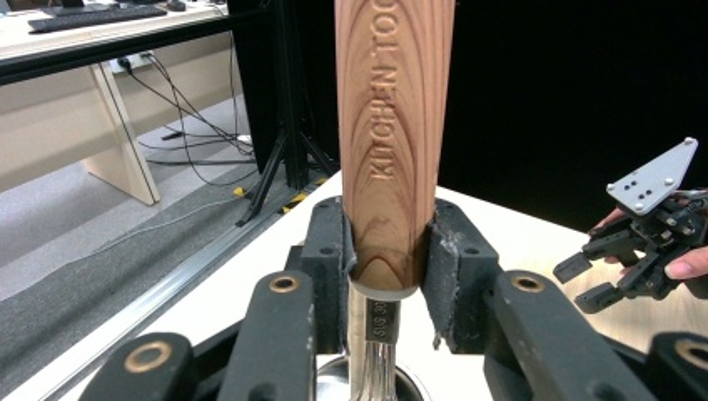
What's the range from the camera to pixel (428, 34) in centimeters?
7.5
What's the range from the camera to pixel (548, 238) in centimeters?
55.1
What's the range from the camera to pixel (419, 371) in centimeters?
38.4
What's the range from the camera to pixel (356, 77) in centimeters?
7.9
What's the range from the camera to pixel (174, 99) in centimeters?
147.0
